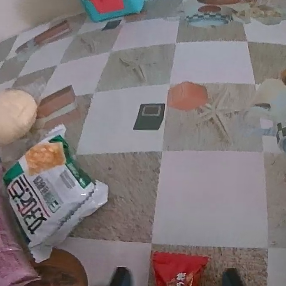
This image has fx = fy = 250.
The estimated depth of the spot at pixel <71, 126> from the camera is 20.2 centimetres.
Out of the spot at pixel <237, 267> and the spot at pixel <56, 220>, the one further from the camera is the spot at pixel <56, 220>.
From the camera's viewpoint, the closer of the spot at pixel <256, 134> and the spot at pixel <238, 202> is the spot at pixel <238, 202>.
The spot at pixel <74, 25> has a depth from the camera of 31.7 centimetres.
The camera sees the spot at pixel <227, 258> at a depth of 11.7 centimetres.
The 3D distance between the spot at pixel <56, 220> and the spot at pixel <238, 202> comes to 10.5 centimetres.
Straight-line distance, the spot at pixel <256, 134> to the spot at pixel <237, 267>: 8.6 centimetres.
